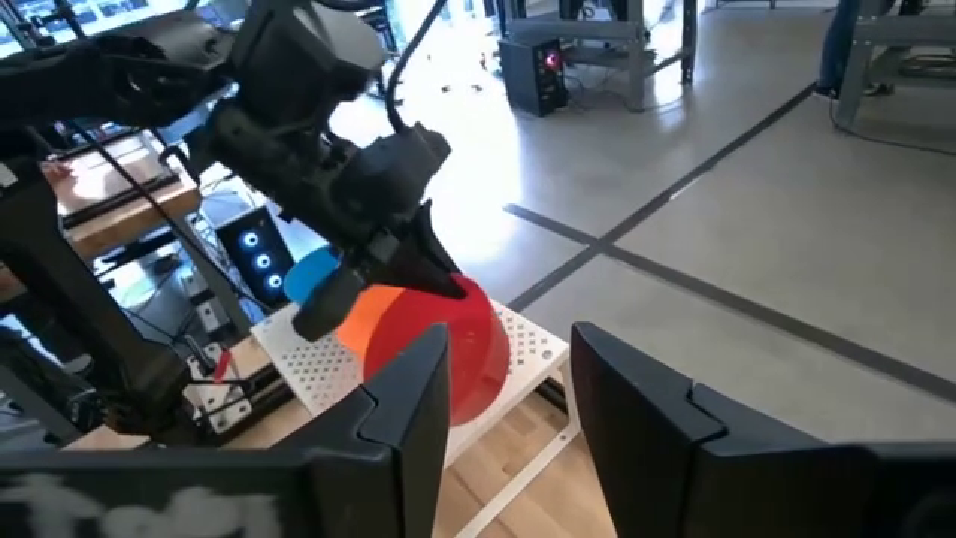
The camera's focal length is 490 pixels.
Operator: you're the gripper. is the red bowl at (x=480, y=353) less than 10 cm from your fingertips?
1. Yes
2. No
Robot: 2
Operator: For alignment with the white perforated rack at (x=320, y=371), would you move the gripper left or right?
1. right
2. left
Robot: 2
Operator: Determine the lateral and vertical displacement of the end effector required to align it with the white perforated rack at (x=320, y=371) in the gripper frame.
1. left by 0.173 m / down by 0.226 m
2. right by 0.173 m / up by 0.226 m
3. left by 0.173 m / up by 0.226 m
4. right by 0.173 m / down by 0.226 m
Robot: 1
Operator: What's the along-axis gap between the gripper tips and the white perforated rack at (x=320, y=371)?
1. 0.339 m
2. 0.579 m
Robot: 1
